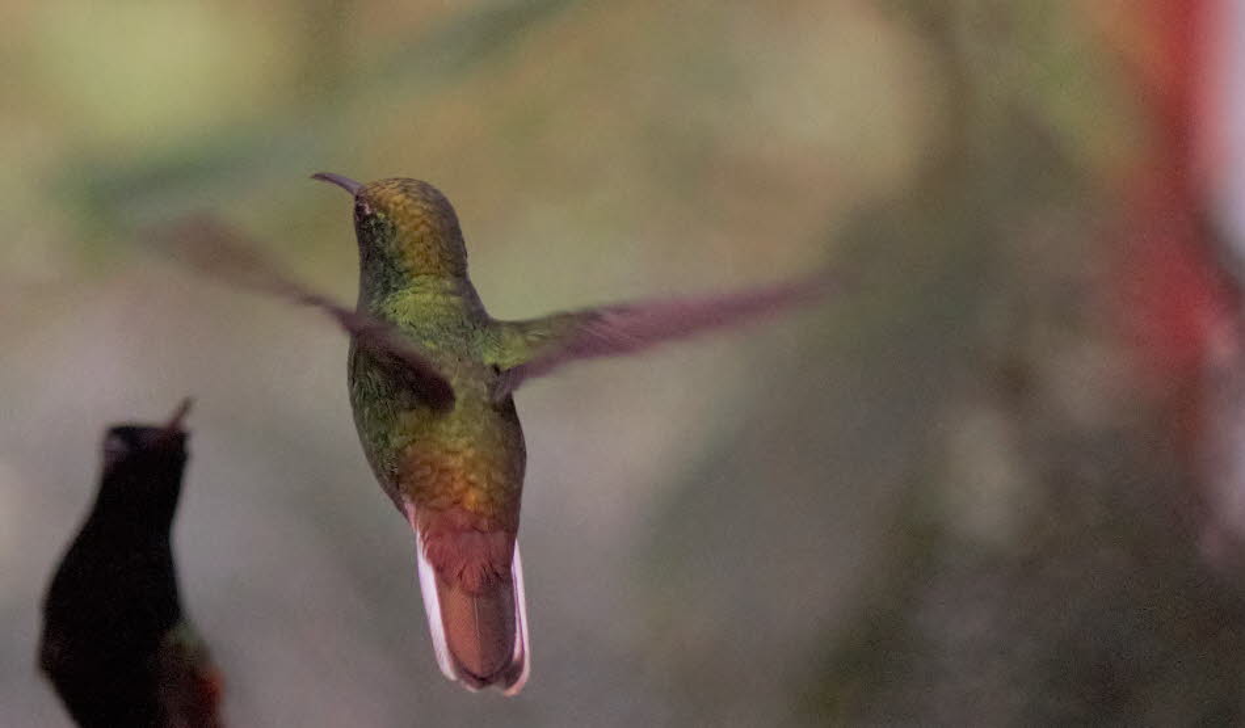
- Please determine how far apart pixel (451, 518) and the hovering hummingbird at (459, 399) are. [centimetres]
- 1.7 centimetres
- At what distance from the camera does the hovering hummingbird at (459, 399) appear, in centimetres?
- 32.2 centimetres
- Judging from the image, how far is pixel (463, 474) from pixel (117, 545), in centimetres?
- 5.0 centimetres
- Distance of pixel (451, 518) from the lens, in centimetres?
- 31.6 centimetres
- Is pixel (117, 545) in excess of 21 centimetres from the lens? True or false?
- true
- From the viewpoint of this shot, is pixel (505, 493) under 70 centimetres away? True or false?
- true
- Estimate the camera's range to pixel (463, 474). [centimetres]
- 32.3 centimetres
